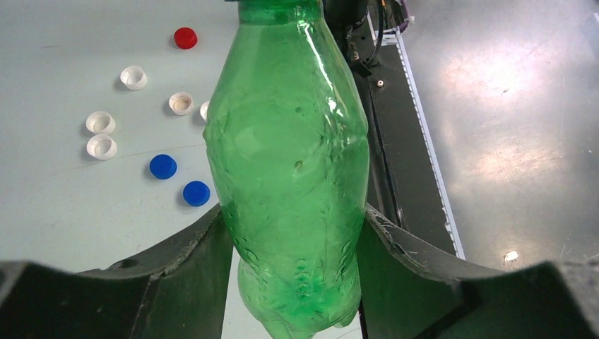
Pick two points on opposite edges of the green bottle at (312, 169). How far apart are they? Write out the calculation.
Actual span ≈ 5.3 cm
Edge pixels: (211, 169), (368, 169)
Apparent span = 368 - 211 = 157 px
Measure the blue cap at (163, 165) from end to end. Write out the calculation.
Actual span ≈ 3.1 cm
Edge pixels: (154, 175), (172, 157)
Apparent span = √((172 - 154)² + (175 - 157)²) = 25 px
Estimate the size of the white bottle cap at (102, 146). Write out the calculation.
Actual span ≈ 3.2 cm
Edge pixels: (92, 156), (111, 138)
Apparent span = √((111 - 92)² + (156 - 138)²) = 26 px
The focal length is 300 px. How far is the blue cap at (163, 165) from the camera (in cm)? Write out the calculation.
Distance = focal length · actual span / apparent span = 300 · 3.1 / 25 = 37.2 cm
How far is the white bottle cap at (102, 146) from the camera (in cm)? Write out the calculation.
Distance = focal length · actual span / apparent span = 300 · 3.2 / 26 = 36.9 cm
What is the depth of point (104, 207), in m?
0.363
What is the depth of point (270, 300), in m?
0.120
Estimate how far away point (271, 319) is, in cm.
12.7
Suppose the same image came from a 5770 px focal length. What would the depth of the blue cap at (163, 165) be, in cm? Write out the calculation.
Distance = focal length · actual span / apparent span = 5770 · 3.1 / 25 = 715.5 cm
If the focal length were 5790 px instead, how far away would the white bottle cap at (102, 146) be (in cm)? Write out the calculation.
Distance = focal length · actual span / apparent span = 5790 · 3.2 / 26 = 712.6 cm
